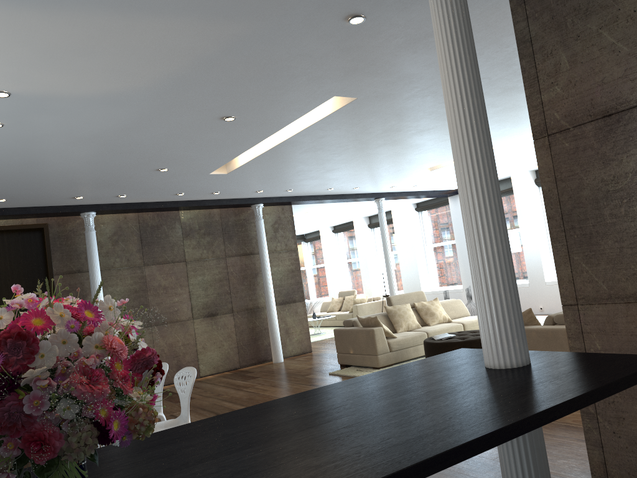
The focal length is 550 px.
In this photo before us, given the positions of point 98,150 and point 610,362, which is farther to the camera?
point 98,150

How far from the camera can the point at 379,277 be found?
1619 cm

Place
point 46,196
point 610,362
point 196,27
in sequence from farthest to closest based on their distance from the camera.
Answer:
point 46,196 > point 196,27 > point 610,362

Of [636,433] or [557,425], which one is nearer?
[636,433]

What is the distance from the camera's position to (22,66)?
3545mm

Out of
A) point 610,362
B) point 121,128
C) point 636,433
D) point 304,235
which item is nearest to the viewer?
point 610,362

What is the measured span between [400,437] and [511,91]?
196 inches

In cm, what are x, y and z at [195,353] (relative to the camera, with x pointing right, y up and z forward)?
(-211, -196, 941)

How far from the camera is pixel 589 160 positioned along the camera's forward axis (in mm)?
3078

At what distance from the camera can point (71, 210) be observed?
8.25 metres

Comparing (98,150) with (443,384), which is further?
(98,150)

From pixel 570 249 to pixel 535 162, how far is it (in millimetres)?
7881

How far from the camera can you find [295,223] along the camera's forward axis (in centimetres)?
1522

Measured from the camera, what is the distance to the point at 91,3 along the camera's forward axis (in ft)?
9.60

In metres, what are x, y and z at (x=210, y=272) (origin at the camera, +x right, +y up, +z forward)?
(-1.91, -0.60, 9.77)

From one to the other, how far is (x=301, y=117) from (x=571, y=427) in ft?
12.8

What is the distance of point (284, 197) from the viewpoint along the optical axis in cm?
1031

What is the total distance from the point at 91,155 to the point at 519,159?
7320 millimetres

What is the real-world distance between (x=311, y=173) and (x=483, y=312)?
6.44 metres

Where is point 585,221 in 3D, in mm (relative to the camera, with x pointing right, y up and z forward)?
(1513, 100, 3124)

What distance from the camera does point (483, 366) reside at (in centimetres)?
224

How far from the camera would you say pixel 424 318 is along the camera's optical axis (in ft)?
29.1

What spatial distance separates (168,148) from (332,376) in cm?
387
